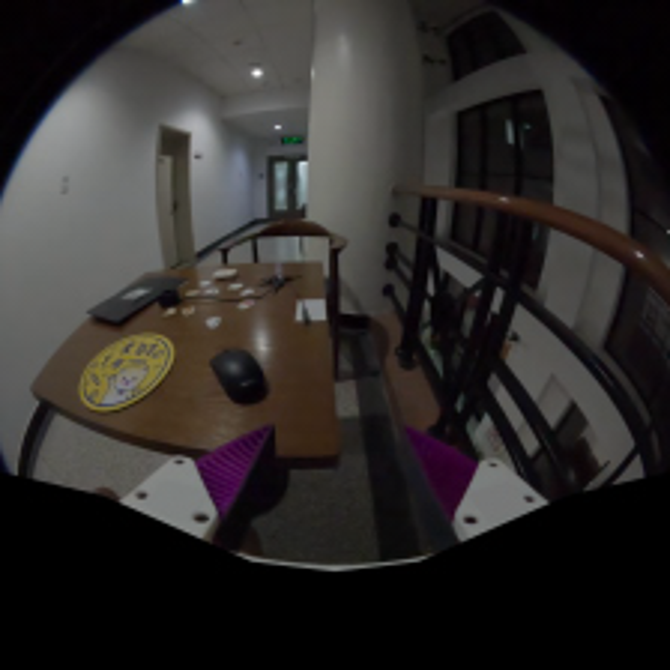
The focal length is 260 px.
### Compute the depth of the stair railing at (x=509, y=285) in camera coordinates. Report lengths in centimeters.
51 centimeters

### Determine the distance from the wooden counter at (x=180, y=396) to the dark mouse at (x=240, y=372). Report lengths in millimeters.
102 millimeters

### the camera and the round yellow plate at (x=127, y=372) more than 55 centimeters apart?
nope

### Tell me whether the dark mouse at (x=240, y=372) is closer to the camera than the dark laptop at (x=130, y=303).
yep

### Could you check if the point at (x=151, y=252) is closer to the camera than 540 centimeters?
yep

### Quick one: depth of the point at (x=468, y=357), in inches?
29 inches

